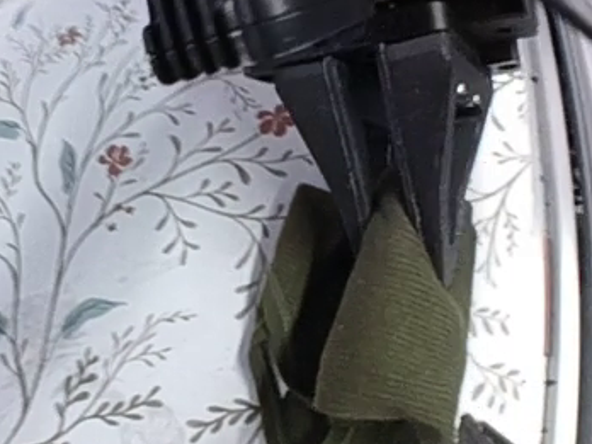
Of the underwear at 373,366 and the spot at pixel 194,187, nearest the camera position is the underwear at 373,366.
When the spot at pixel 370,225 and the spot at pixel 204,184 are compared by distance to the camera, the closer is the spot at pixel 370,225.
The estimated depth of the spot at pixel 56,74 from the camera is 265 mm.
